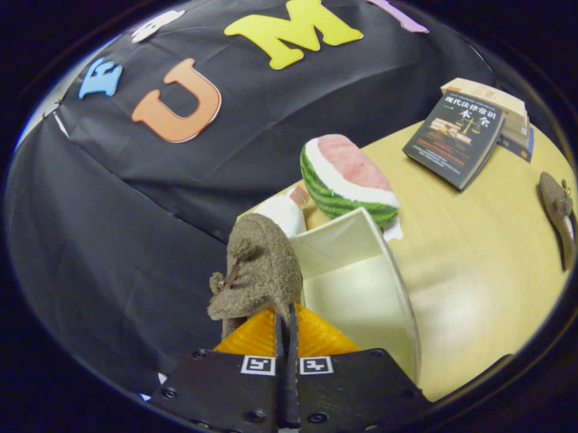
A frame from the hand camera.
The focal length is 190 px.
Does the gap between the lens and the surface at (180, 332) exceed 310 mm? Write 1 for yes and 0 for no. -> 1
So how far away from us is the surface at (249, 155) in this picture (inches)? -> 25.0 in
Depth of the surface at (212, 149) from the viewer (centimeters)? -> 60.6 cm
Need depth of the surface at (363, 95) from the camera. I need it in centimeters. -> 46.9 cm
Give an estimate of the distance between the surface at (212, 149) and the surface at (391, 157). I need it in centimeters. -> 57.0 cm
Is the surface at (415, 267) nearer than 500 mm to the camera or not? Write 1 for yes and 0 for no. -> 1
